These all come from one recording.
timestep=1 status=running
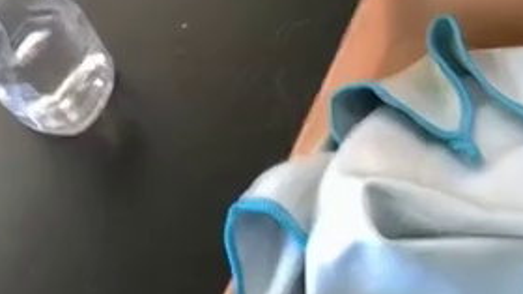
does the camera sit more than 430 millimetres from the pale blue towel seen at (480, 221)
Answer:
no
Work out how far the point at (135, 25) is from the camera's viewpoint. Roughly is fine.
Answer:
466 millimetres
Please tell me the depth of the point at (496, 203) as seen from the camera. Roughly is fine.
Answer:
275 millimetres
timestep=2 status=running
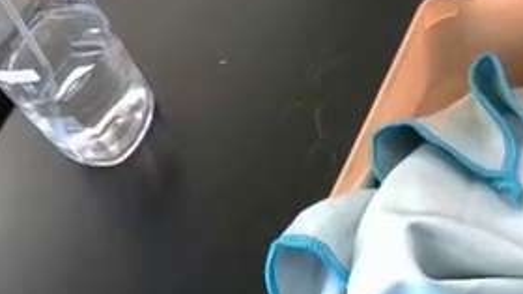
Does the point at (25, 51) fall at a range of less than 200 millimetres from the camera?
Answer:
no
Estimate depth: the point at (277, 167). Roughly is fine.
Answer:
408 millimetres
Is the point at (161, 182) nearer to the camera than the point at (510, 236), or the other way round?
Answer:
the point at (510, 236)
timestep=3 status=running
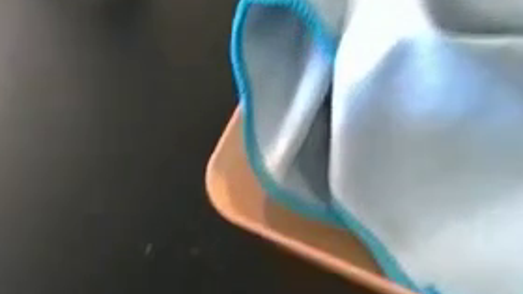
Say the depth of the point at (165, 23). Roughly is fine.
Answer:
339 millimetres
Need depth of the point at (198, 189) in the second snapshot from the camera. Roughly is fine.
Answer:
413 millimetres
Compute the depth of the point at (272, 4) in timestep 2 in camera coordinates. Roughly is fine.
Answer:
483 millimetres
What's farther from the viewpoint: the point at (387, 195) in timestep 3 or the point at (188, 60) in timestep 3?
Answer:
the point at (188, 60) in timestep 3
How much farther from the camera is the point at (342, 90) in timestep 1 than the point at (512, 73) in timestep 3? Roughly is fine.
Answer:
118 millimetres
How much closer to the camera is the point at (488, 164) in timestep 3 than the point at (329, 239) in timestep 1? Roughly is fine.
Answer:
50 millimetres
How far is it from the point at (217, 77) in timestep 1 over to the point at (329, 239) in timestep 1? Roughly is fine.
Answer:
199 millimetres
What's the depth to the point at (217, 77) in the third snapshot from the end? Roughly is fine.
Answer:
427 millimetres
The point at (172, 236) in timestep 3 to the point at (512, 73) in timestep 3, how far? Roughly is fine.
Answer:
162 millimetres
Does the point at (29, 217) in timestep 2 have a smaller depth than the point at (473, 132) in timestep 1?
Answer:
no
